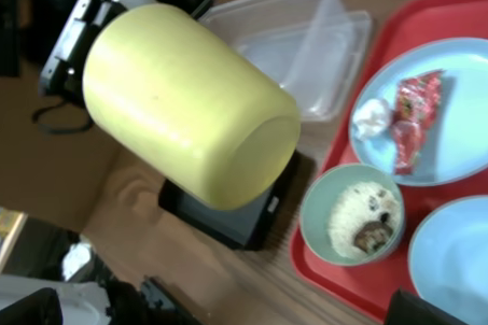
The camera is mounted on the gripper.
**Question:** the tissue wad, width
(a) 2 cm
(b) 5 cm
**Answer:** b

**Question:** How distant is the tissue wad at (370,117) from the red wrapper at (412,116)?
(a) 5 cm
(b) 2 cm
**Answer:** a

